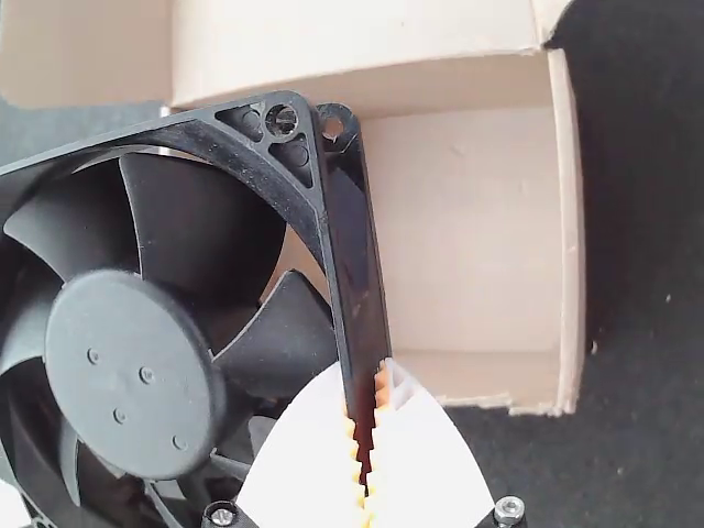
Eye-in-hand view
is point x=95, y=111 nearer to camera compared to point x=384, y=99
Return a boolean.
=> False
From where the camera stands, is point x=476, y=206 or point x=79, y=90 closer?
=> Point x=79, y=90
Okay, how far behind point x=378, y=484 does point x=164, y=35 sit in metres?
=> 0.13 meters
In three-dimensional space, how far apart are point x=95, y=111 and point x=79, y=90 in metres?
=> 0.20 meters
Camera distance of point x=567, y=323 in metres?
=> 0.19 meters
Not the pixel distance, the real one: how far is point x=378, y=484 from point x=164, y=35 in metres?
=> 0.22 meters
